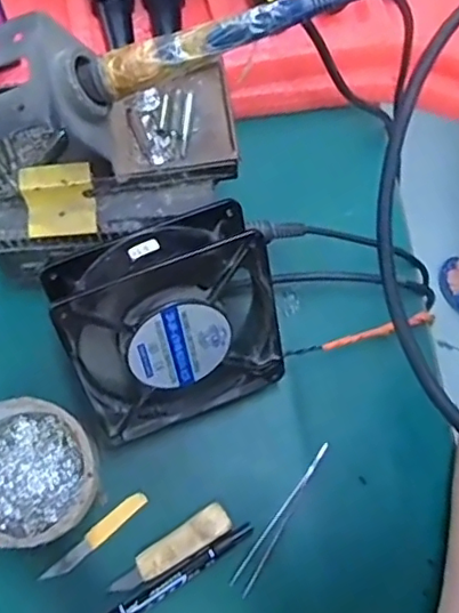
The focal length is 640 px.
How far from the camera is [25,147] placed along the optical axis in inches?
14.62

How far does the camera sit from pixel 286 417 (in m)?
0.43

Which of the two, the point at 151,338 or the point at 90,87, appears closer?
the point at 90,87

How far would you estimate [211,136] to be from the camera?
373 millimetres

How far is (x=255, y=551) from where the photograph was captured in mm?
400

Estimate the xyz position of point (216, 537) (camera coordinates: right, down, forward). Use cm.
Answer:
(-0.9, 14.2, 39.8)

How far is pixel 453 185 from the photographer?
1.35m

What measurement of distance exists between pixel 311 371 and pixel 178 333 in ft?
0.39

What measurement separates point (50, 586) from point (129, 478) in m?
0.08

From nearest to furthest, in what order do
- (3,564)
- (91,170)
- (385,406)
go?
(91,170) < (3,564) < (385,406)

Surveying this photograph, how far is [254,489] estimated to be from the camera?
0.42 meters

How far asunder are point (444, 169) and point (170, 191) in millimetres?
1106

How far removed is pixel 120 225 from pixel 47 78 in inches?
3.64

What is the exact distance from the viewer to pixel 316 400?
43.5 centimetres

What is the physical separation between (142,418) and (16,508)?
9.3cm

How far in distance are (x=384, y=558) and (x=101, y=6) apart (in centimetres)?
42.6

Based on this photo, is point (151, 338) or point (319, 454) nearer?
point (151, 338)

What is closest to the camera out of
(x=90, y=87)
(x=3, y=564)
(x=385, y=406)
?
(x=90, y=87)

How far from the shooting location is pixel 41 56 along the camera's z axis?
0.31 meters

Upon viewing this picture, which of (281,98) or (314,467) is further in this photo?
(281,98)

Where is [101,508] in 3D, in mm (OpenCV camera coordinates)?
(-81, 127, 401)

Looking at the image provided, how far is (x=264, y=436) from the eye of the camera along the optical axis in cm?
42.8

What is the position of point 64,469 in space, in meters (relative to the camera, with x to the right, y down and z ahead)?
(-0.100, 0.099, 0.385)
